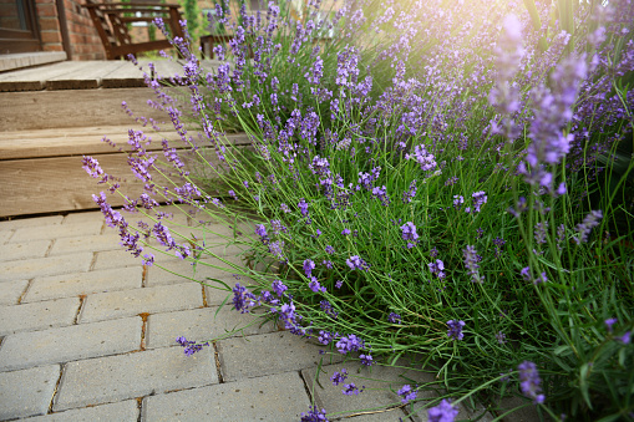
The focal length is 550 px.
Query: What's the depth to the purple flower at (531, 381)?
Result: 42.3 cm.
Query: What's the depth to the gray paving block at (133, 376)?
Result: 66.5 cm.
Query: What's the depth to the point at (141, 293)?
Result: 84.1 cm.
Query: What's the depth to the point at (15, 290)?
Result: 84.9 cm.
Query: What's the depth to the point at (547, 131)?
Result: 39.1 cm.
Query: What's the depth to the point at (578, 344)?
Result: 50.7 cm.
